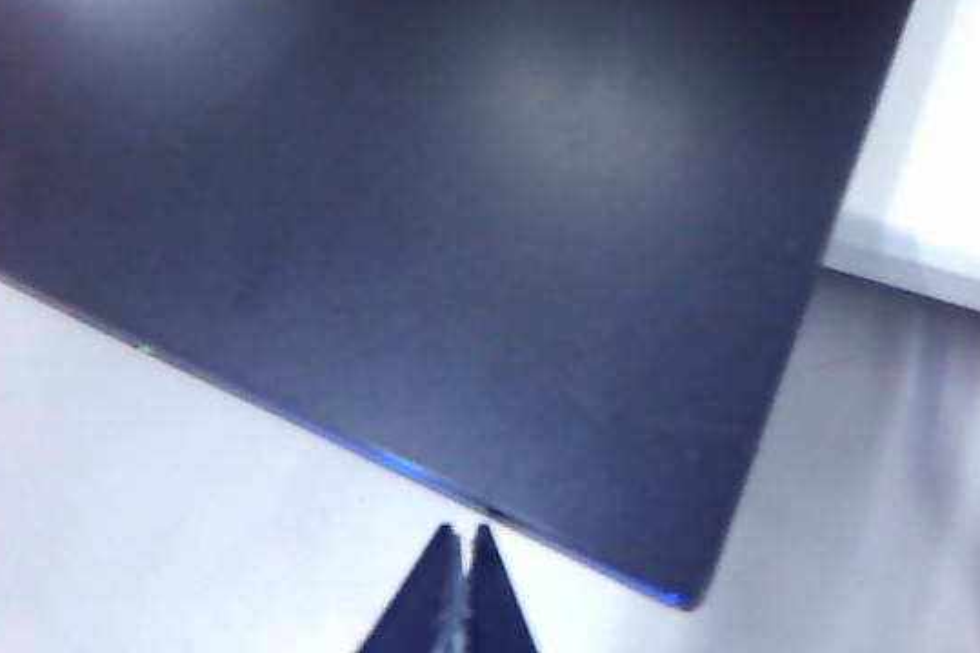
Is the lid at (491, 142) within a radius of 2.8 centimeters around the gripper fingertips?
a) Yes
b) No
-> b)
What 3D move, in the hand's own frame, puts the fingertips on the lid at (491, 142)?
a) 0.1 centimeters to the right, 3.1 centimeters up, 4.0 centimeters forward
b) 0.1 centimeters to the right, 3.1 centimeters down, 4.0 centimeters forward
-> a)
